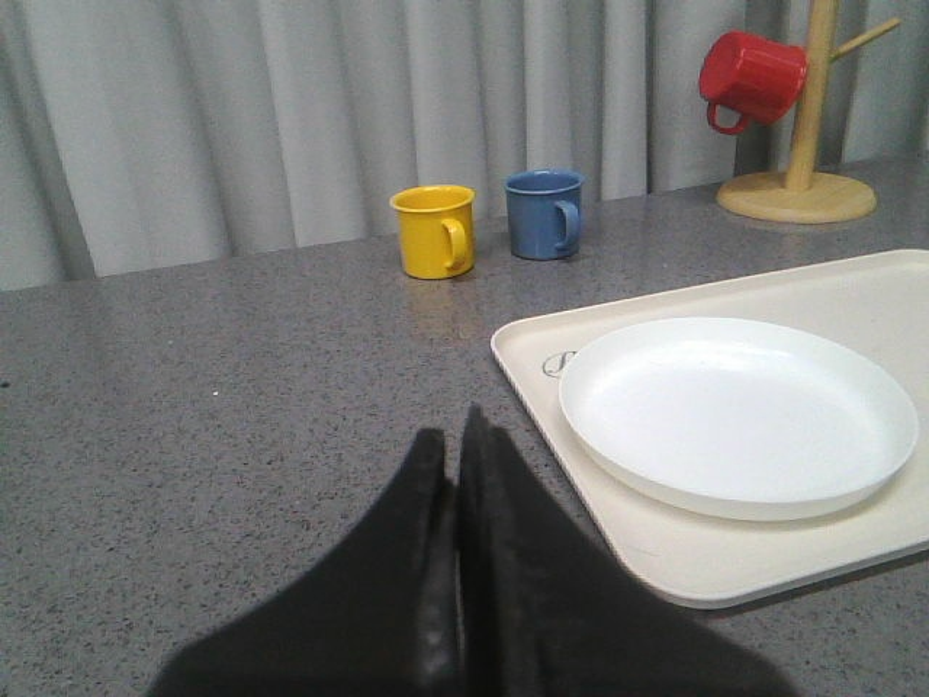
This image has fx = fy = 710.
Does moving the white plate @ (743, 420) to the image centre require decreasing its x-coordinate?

Yes

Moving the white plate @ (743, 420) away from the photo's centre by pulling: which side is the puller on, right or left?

Right

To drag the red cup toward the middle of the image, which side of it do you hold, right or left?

Left

